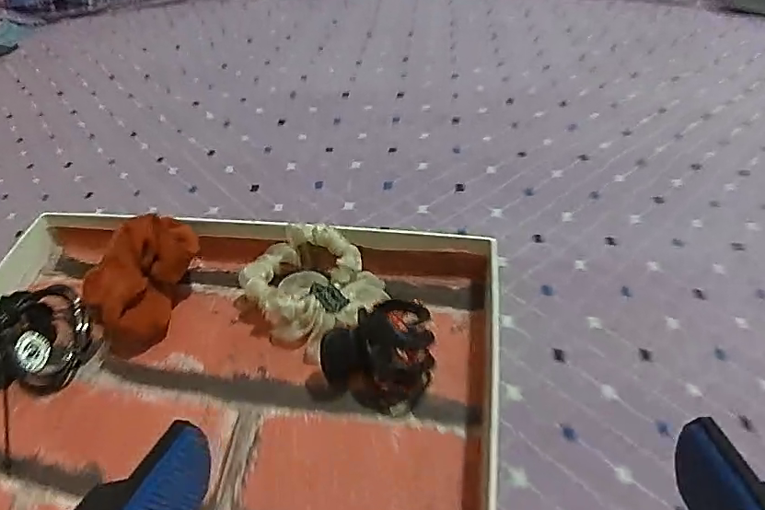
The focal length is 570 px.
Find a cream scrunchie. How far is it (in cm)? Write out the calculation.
Pixel: (296, 306)
Edge pixels: (266, 316), (357, 248)
Span in pixels = sqrt((357 - 266)**2 + (316 - 248)**2) = 114 px
True span ~ 6.5 cm
Depth = focal length * true span / span in pixels = 570 * 6.5 / 114 = 32.5 cm
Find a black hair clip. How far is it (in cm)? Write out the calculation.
Pixel: (388, 347)
Edge pixels: (320, 355), (432, 355)
Span in pixels = 432 - 320 = 112 px
True span ~ 5.5 cm
Depth = focal length * true span / span in pixels = 570 * 5.5 / 112 = 28.0 cm
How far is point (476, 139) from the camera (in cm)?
48.6
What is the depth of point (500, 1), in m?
0.810
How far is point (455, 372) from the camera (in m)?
0.305
